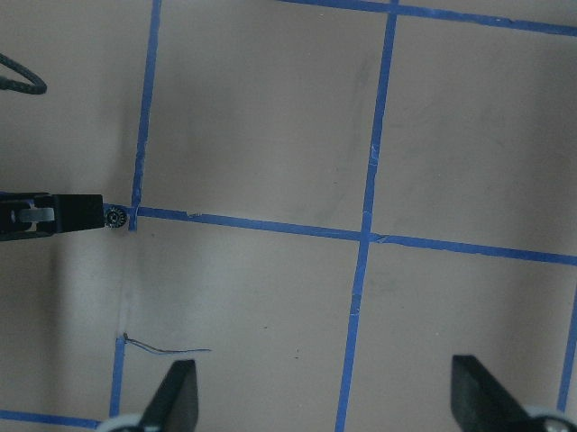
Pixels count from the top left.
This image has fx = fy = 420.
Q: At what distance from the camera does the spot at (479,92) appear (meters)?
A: 0.443 meters
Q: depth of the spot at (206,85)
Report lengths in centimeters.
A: 44.2 centimeters
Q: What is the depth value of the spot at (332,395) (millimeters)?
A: 461 millimeters
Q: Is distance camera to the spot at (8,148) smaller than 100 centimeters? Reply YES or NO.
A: YES
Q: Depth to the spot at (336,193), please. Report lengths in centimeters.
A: 44.9 centimeters
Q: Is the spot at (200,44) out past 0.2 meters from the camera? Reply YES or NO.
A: YES
